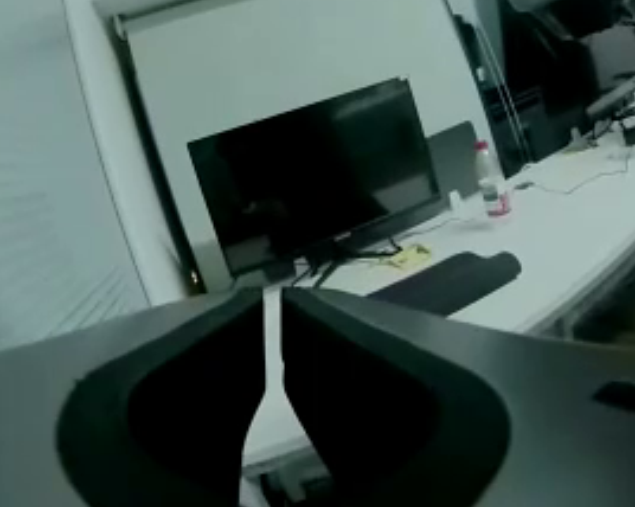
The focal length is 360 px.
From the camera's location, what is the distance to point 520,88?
4.937 ft

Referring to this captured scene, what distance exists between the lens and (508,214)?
90.4 cm

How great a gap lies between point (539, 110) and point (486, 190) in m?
1.050

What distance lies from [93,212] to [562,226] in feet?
3.206

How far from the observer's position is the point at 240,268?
93.8cm

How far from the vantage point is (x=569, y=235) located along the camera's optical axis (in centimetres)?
69.8

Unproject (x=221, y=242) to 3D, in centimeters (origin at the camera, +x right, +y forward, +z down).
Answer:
(-24.1, 90.8, -2.0)

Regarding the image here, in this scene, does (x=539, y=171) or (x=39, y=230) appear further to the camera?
(x=539, y=171)

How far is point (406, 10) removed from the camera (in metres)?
1.206

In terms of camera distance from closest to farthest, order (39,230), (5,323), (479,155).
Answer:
(5,323) → (39,230) → (479,155)

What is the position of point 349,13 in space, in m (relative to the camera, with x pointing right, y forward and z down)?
(0.148, 1.154, -0.902)

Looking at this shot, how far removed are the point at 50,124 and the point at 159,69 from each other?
2.286 ft

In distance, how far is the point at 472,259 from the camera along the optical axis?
0.802 meters

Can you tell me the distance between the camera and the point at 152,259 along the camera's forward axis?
88.2 cm

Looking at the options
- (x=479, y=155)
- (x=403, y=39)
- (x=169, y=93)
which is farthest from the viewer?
(x=403, y=39)

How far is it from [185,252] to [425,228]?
818 millimetres

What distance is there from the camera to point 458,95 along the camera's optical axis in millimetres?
1322

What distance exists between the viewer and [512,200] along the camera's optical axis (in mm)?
1031

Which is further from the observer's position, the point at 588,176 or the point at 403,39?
the point at 403,39

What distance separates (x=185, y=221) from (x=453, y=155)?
3.019 ft

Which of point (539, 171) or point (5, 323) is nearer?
point (5, 323)

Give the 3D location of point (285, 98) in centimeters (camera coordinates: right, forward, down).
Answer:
(-10.8, 116.3, -53.5)

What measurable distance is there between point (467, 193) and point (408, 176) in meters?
0.320
